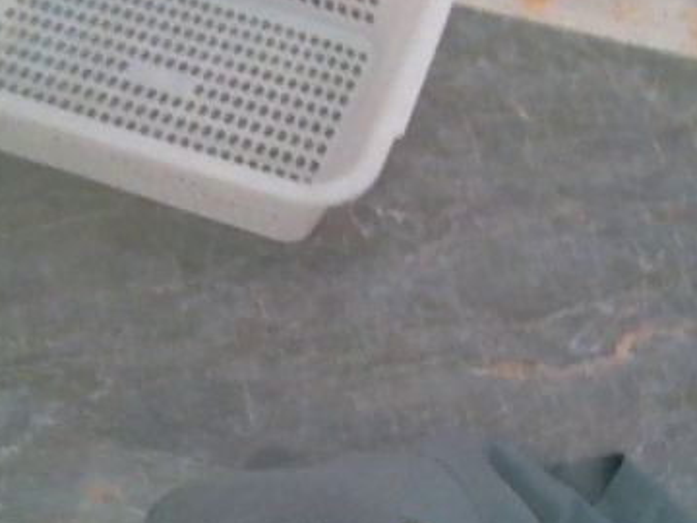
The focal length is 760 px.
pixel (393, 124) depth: 400 millimeters
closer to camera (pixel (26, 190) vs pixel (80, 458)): Pixel (80, 458)
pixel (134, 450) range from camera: 402 millimeters
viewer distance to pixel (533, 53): 595 millimeters
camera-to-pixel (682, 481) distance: 426 millimeters
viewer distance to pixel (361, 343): 449 millimeters
